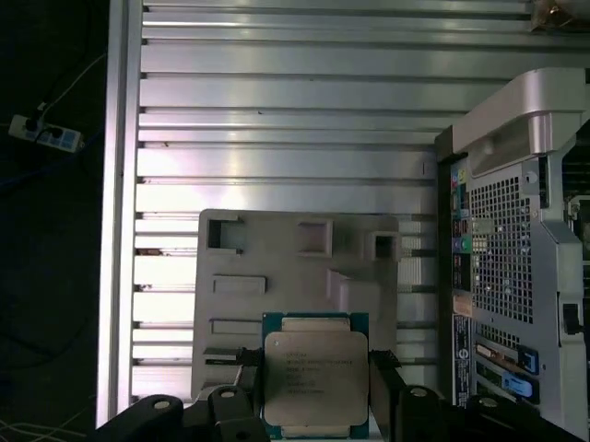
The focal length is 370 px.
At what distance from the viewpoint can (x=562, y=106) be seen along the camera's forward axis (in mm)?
242

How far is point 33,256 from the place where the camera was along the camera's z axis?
118.9 cm

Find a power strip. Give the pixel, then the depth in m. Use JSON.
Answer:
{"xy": [41, 133], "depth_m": 1.137}

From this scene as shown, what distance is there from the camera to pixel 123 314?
39.2cm

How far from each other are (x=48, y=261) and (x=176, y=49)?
108.2 centimetres

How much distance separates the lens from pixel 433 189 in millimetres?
408

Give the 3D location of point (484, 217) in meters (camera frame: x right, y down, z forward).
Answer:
(0.171, -0.007, 0.326)

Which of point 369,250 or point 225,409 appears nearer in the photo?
point 225,409

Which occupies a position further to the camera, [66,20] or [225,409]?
[66,20]

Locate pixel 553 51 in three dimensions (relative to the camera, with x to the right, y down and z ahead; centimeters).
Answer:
(30.2, -20.4, 42.0)

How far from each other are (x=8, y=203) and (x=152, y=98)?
3.652ft

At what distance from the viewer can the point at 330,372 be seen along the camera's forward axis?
0.470 feet

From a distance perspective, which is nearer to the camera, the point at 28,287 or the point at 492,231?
the point at 492,231

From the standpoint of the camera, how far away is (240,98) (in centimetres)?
40.9

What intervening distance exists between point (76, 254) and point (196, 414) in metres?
1.293

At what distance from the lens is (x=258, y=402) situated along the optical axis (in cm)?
13.1

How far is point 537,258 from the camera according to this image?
25.4 centimetres

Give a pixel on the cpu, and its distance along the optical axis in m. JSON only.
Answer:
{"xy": [316, 380], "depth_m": 0.143}

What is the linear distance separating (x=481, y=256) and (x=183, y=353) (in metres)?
0.318
